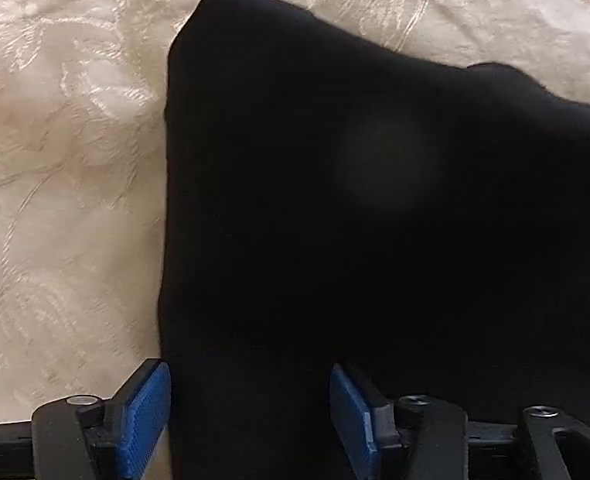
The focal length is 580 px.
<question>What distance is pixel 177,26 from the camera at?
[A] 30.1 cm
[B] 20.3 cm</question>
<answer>B</answer>
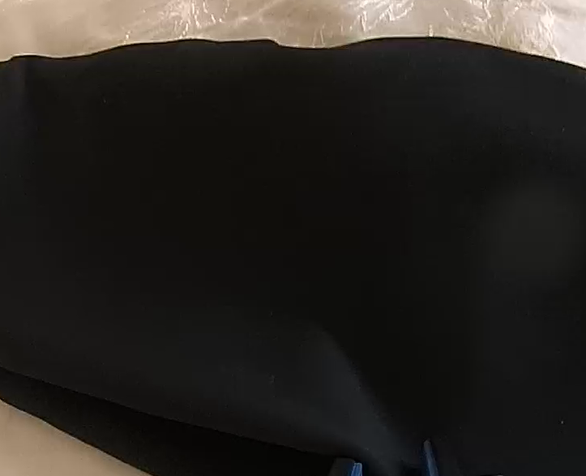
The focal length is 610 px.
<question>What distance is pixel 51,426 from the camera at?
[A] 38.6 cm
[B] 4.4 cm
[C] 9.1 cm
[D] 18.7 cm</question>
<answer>D</answer>
